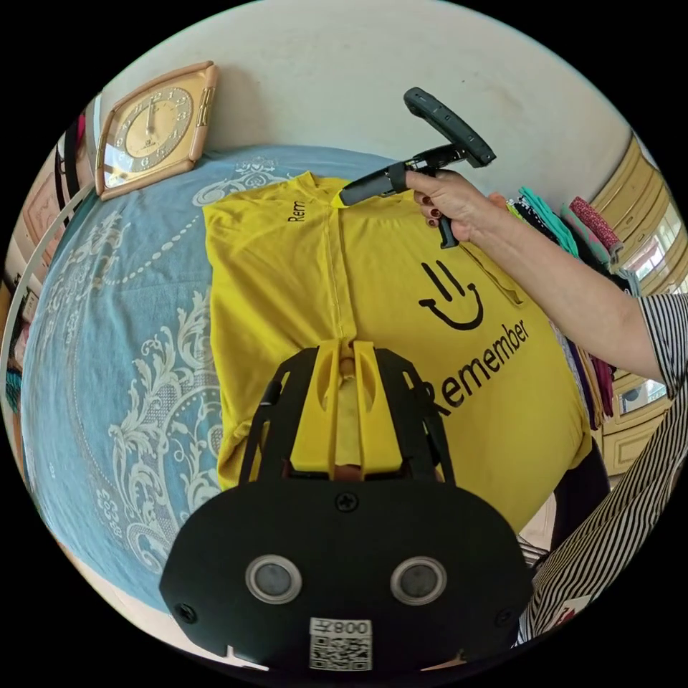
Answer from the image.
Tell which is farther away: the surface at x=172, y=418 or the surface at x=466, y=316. The surface at x=466, y=316
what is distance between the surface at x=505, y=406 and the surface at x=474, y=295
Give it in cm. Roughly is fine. 24 cm
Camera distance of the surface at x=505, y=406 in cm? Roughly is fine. 29 cm
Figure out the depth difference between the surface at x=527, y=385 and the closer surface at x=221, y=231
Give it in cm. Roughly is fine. 5 cm
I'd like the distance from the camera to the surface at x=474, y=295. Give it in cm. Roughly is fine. 38 cm
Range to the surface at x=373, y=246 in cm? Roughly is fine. 36 cm
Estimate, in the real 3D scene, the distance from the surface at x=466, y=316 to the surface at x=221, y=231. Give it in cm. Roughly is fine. 48 cm
